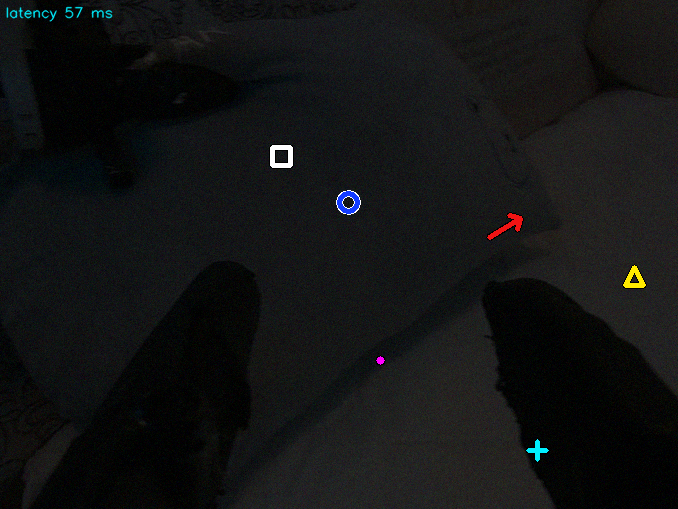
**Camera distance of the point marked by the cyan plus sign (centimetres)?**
7.9

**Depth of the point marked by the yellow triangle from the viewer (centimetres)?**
39.8

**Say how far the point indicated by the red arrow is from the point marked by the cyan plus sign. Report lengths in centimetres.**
31.6

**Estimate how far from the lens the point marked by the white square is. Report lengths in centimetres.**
26.9

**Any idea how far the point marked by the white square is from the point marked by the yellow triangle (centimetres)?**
34.7

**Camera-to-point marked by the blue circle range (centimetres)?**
28.4

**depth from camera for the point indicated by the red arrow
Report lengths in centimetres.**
36.4

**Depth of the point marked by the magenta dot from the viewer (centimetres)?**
32.3

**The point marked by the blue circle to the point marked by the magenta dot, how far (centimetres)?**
12.2

